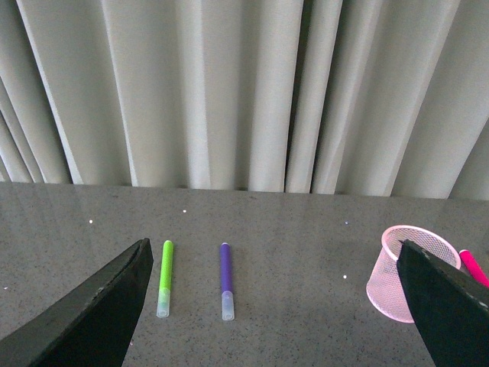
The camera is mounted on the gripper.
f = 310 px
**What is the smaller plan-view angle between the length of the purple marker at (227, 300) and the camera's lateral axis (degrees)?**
85 deg.

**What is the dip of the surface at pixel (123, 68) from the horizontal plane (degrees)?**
87 deg.

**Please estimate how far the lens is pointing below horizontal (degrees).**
30 deg.

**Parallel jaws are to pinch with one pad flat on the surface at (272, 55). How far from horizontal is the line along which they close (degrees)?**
4 deg.

